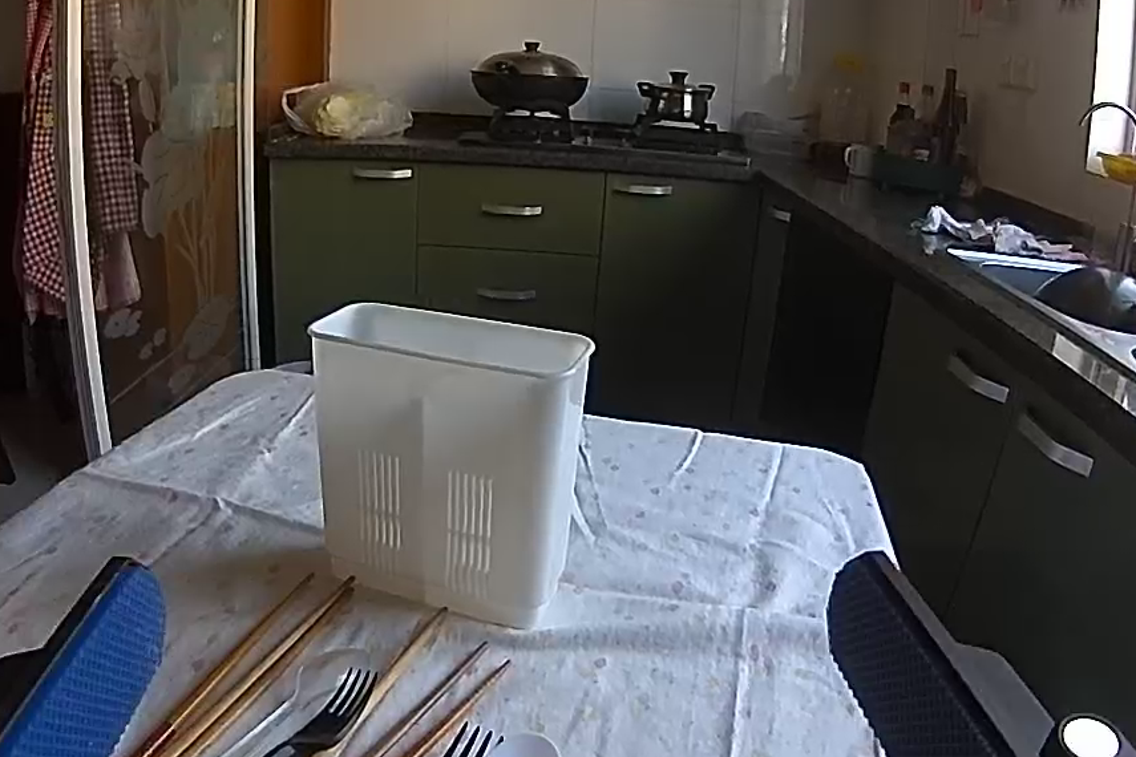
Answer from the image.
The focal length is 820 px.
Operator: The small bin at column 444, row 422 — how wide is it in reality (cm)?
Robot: 14.1 cm.
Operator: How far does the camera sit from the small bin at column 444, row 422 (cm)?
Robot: 40.9 cm.
